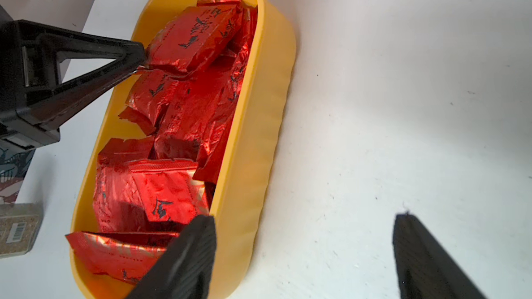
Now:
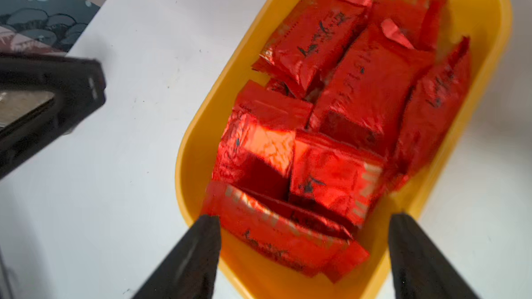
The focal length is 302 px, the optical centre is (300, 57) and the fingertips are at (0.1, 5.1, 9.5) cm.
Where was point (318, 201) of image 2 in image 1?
[173, 220]
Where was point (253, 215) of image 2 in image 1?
[113, 253]
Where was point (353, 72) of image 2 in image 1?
[181, 94]
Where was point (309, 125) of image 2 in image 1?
[155, 154]
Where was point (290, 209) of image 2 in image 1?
[147, 235]
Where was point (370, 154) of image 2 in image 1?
[186, 161]
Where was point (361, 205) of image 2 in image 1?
[203, 209]
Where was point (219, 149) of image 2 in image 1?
[94, 208]
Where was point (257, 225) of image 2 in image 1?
[122, 260]
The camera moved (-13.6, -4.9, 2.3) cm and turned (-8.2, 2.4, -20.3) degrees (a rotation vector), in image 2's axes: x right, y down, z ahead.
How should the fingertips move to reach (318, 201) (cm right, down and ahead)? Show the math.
In image 1: (173, 220)
Lens distortion: small
Without the rotation = (173, 220) rotated by (8.2, -2.4, 20.3) degrees = (125, 118)
Shift in x = 125 - 318 = -193 px
Pixels from centre = 125 - 300 = -175 px
Depth = (focal length * move right - pixels from centre * move ahead) / shift = (302 * (-13.6) - (-175) * 2.3) / (-193) = (-4107.2 - (-402.5)) / (-193) = -3704.7 / (-193) = 19.2 cm
Right of the camera ≈ 1.1 cm
Down from the camera ≈ 8.5 cm
From the fingertips = (right, down, depth) - fingertips = (1.1, 8.5, 19.2) - (0.1, 5.1, 9.5) = (1.0, 3.4, 9.7) cm
Would closing now pinch that exact spot? no
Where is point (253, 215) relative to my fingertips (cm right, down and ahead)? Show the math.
In image 1: (113, 253)
Lens distortion: small
Without the rotation = (113, 253) rotated by (8.2, -2.4, 20.3) degrees = (60, 128)
Shift in x = 60 - 253 = -193 px
Pixels from centre = 60 - 300 = -240 px
Depth = (focal length * move right - pixels from centre * move ahead) / shift = (302 * (-13.6) - (-240) * 2.3) / (-193) = (-4107.2 - (-552)) / (-193) = -3555.2 / (-193) = 18.4 cm
Right of the camera ≈ -2.9 cm
Down from the camera ≈ 9.0 cm
From the fingertips = (right, down, depth) - fingertips = (-2.9, 9.0, 18.4) - (0.1, 5.1, 9.5) = (-3.0, 3.9, 8.9) cm
Would closing now pinch that exact spot? no
